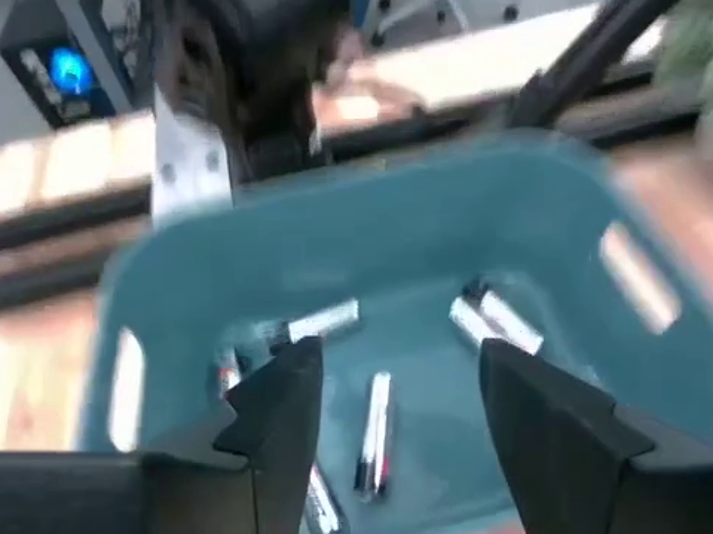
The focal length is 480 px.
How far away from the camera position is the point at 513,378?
0.08 metres

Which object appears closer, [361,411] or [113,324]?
[113,324]

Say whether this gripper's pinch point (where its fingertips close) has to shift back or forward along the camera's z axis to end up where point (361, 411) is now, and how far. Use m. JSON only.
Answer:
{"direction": "forward", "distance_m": 0.113}

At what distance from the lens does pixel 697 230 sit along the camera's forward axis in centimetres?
27.4

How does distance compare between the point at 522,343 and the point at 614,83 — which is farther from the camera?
the point at 614,83

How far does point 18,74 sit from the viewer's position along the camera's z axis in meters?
1.52

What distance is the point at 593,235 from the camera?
0.21 meters

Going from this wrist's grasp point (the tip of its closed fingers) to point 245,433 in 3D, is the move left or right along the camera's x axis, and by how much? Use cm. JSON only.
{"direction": "left", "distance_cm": 2.5}

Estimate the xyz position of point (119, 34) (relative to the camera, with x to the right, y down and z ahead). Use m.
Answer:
(-0.874, -0.857, 1.770)

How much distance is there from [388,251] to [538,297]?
81 millimetres

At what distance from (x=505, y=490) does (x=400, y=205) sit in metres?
0.13

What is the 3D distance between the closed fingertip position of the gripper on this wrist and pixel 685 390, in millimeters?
115

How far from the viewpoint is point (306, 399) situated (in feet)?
0.28

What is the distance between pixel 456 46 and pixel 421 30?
180.8 centimetres

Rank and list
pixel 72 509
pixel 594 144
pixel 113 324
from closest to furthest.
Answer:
pixel 72 509, pixel 113 324, pixel 594 144

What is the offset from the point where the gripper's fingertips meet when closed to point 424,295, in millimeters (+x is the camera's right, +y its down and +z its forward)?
(25, -5, 146)

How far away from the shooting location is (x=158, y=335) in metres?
0.20

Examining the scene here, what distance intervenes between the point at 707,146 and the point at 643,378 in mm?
183

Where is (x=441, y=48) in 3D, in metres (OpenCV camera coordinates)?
(0.078, -0.199, 0.438)

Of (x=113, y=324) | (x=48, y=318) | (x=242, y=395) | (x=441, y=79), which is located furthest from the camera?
(x=441, y=79)

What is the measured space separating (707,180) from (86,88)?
1.76 metres

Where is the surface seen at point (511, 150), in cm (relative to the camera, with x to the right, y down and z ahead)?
(6.9, -5.2, 21.3)

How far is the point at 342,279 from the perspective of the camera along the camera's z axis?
9.70 inches

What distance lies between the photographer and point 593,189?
20.1 centimetres

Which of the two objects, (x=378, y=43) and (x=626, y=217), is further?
(x=378, y=43)

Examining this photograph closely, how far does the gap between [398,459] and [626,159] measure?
250 mm

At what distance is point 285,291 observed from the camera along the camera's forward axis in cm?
24.5
